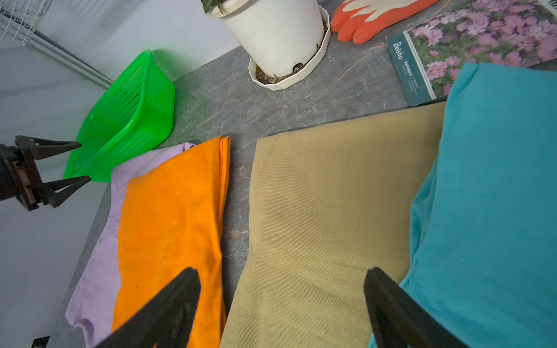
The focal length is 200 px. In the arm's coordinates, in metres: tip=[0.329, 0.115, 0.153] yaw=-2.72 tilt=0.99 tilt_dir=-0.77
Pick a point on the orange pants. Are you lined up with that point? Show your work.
Orange pants: at (171, 210)
Where the gripper would land if it went straight down: (339, 274)
Gap right in the image ~ -0.276 m
Gap up in the image ~ 0.088 m
Image right, in the arm's axes = (cos(yaw), sin(yaw)) = (cos(-2.72), sin(-2.72)) = (-0.912, -0.409)
Image up, in the arm's axes = (-sin(yaw), cos(yaw)) = (0.409, -0.912)
Move = gap right * image right + gap up * image up = -0.276 * (-0.912, -0.409) + 0.088 * (0.409, -0.912) = (0.288, 0.033) m
New position = tip + move = (0.329, 0.115) + (0.288, 0.033) = (0.617, 0.148) m
Length of the move = sqrt(0.288**2 + 0.033**2) = 0.290 m
Lined up (within 0.02 m)? 0.290 >= 0.02, so no
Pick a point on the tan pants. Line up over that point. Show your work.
Tan pants: at (331, 181)
Where the gripper would land if it went straight down: (339, 274)
Gap right in the image ~ 0.001 m
Gap up in the image ~ 0.095 m
Image right, in the arm's axes = (cos(yaw), sin(yaw)) = (cos(-2.72), sin(-2.72)) = (-0.912, -0.409)
Image up, in the arm's axes = (-sin(yaw), cos(yaw)) = (0.409, -0.912)
Move = gap right * image right + gap up * image up = 0.001 * (-0.912, -0.409) + 0.095 * (0.409, -0.912) = (0.038, -0.087) m
New position = tip + move = (0.329, 0.115) + (0.038, -0.087) = (0.367, 0.028) m
Length of the move = sqrt(0.038**2 + (-0.087)**2) = 0.095 m
Lined up to begin with (within 0.02 m)? 0.095 >= 0.02, so no
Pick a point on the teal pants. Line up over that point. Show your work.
Teal pants: at (497, 181)
Where the gripper would land if it went straight down: (339, 274)
Gap right in the image ~ 0.124 m
Gap up in the image ~ 0.059 m
Image right, in the arm's axes = (cos(yaw), sin(yaw)) = (cos(-2.72), sin(-2.72)) = (-0.912, -0.409)
Image up, in the arm's axes = (-sin(yaw), cos(yaw)) = (0.409, -0.912)
Move = gap right * image right + gap up * image up = 0.124 * (-0.912, -0.409) + 0.059 * (0.409, -0.912) = (-0.089, -0.105) m
New position = tip + move = (0.329, 0.115) + (-0.089, -0.105) = (0.240, 0.010) m
Length of the move = sqrt((-0.089)**2 + (-0.105)**2) = 0.138 m
Lined up to begin with (within 0.02 m)? 0.138 >= 0.02, so no
